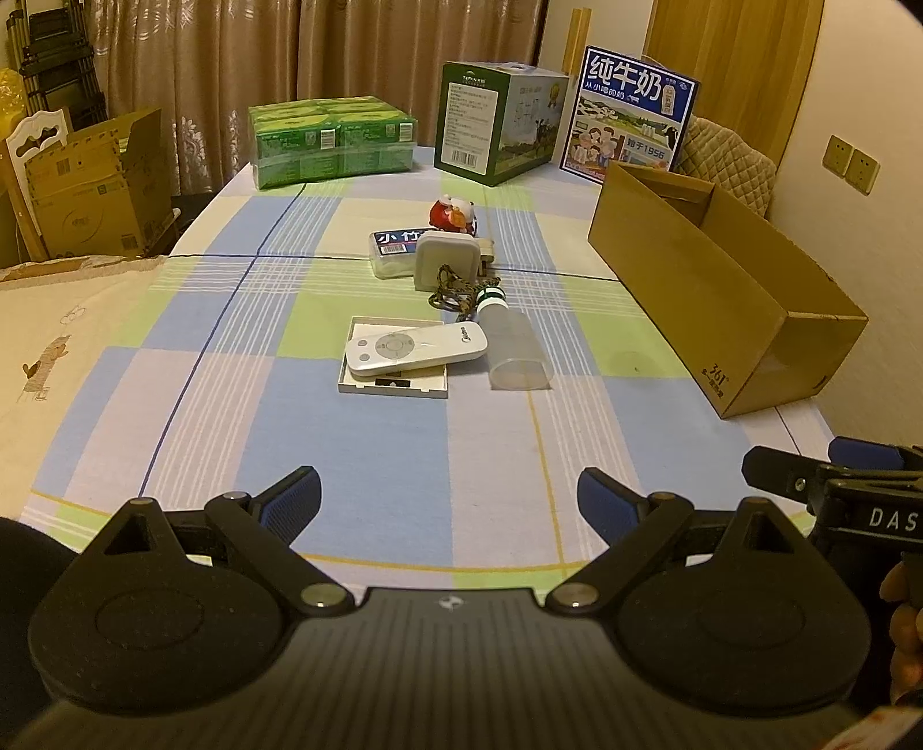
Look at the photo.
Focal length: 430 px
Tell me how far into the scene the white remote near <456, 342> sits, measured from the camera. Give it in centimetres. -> Estimated at 36.2 cm.
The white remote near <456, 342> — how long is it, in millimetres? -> That's around 118 mm.
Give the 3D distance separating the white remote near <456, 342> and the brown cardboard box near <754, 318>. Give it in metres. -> Roughly 0.268 m in a straight line.
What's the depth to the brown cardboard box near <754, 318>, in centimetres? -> That's 30.8 cm.
